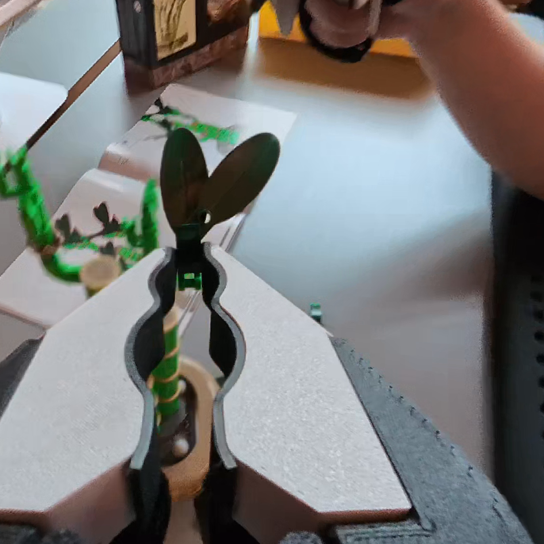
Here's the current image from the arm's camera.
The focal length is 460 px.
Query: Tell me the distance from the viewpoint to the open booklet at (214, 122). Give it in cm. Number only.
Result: 57.0
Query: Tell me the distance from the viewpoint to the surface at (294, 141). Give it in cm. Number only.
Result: 56.6
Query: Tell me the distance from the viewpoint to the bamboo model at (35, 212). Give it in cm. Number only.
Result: 14.9
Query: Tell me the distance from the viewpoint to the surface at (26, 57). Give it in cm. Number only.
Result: 62.0
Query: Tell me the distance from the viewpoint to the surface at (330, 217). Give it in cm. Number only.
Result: 49.3
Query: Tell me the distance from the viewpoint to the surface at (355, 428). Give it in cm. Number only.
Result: 7.8
